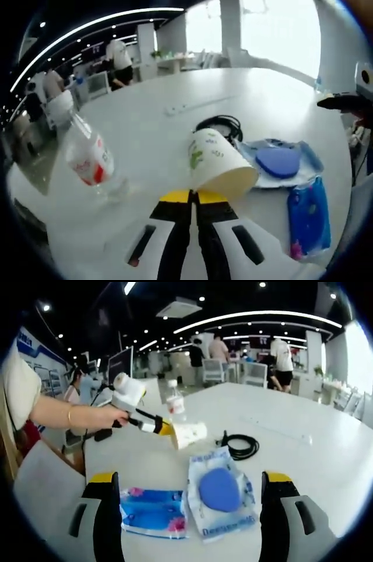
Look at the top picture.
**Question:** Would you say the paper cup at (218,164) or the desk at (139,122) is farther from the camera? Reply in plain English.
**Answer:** Measured from the camera, the farther of the paper cup at (218,164) and the desk at (139,122) is the desk.

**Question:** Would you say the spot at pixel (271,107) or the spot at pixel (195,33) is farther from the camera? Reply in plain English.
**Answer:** Measured from the camera, the farther of the spot at pixel (271,107) and the spot at pixel (195,33) is the spot at pixel (195,33).

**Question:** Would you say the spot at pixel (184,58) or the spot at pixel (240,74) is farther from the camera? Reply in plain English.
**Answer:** Measured from the camera, the farther of the spot at pixel (184,58) and the spot at pixel (240,74) is the spot at pixel (184,58).

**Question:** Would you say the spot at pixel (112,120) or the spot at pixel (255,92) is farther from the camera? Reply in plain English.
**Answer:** Measured from the camera, the farther of the spot at pixel (112,120) and the spot at pixel (255,92) is the spot at pixel (255,92).

